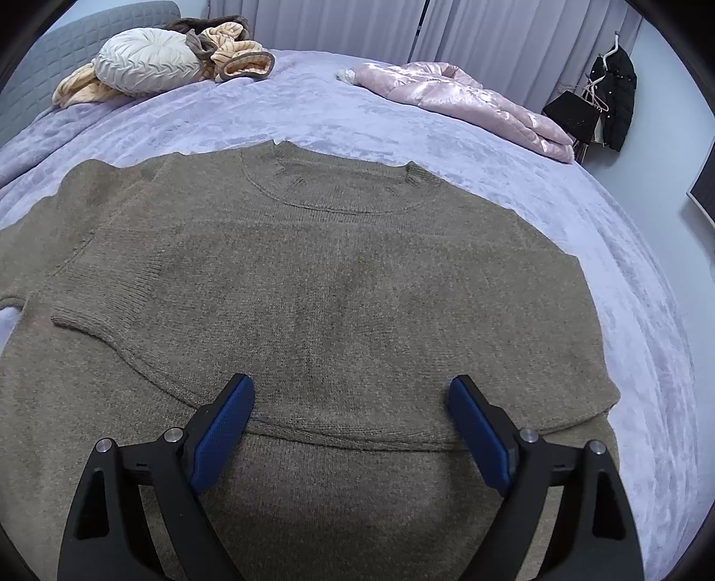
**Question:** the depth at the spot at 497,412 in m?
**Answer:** 0.081 m

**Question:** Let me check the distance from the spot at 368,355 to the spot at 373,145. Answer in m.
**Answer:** 0.243 m

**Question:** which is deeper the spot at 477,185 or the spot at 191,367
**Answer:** the spot at 477,185

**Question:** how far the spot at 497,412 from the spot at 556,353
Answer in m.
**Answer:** 0.095 m

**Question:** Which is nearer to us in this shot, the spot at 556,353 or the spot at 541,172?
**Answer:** the spot at 556,353

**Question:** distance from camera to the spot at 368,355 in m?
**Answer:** 0.124 m

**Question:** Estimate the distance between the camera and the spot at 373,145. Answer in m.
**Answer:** 0.264 m

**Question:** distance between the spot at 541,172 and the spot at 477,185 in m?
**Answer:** 0.228 m

